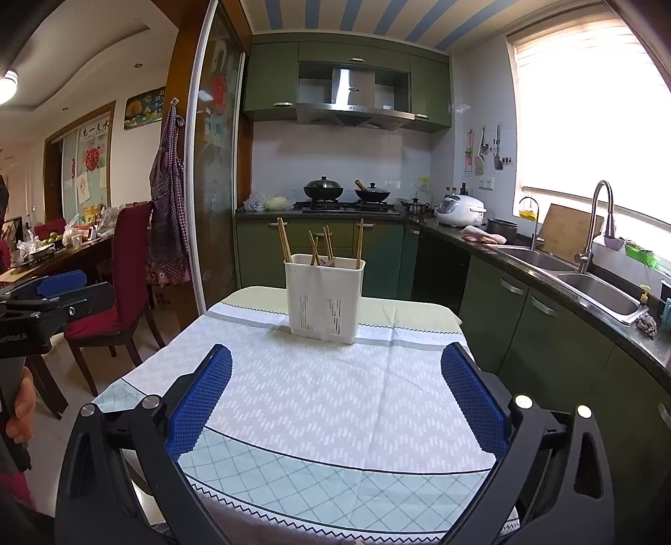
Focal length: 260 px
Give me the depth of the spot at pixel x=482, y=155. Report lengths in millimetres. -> 1599 mm
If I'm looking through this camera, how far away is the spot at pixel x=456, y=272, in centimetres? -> 122.2 cm
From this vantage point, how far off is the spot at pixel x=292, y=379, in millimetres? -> 401 mm
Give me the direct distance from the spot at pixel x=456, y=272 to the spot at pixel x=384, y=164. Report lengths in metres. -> 1.484 m
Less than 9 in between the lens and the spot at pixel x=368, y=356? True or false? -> False
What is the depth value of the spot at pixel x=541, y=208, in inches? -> 45.3 in
